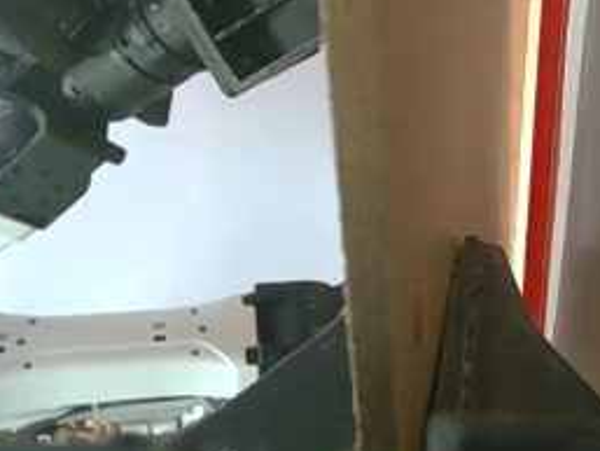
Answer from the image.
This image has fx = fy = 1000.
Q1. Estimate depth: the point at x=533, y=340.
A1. approx. 0.100 m

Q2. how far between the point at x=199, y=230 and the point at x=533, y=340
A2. approx. 0.988 m

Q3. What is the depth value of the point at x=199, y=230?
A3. approx. 1.080 m

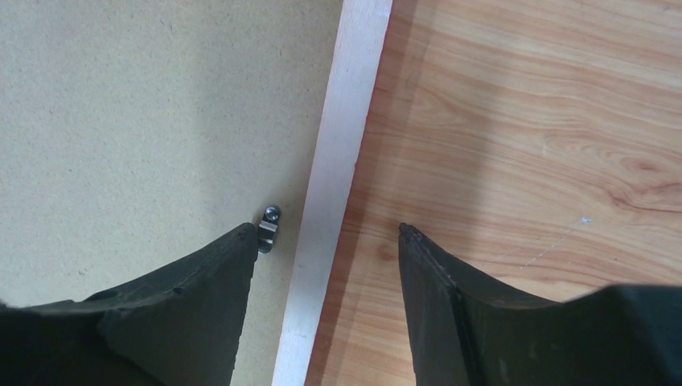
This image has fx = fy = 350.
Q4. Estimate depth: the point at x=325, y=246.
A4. approx. 0.139 m

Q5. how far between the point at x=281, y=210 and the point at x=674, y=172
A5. approx. 0.155 m

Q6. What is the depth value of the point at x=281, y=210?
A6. approx. 0.151 m

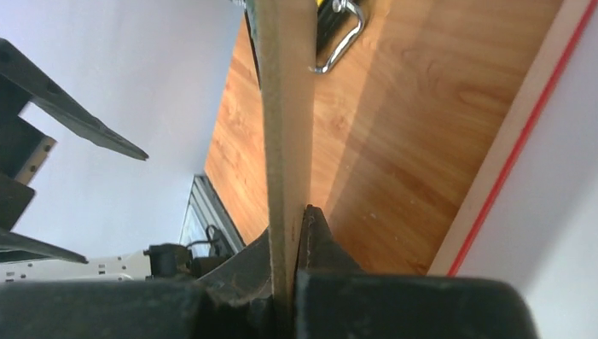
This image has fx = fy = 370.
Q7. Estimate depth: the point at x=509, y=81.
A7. approx. 0.272 m

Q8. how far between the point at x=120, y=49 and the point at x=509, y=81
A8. approx. 0.690 m

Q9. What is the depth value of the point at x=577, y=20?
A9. approx. 0.222 m

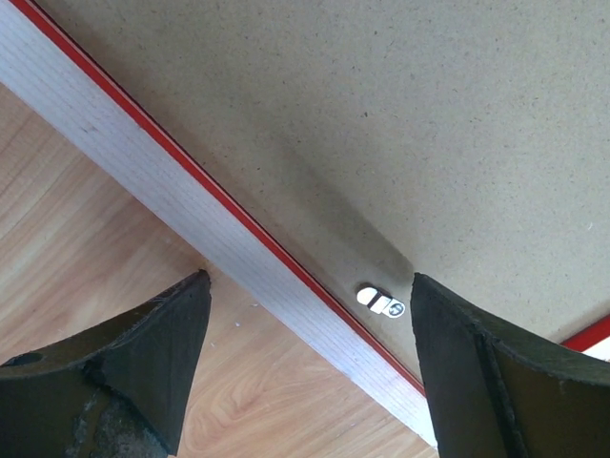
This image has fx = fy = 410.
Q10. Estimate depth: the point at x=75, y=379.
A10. approx. 0.065 m

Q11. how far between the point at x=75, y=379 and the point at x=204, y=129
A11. approx. 0.076 m

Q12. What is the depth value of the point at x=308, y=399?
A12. approx. 0.194 m

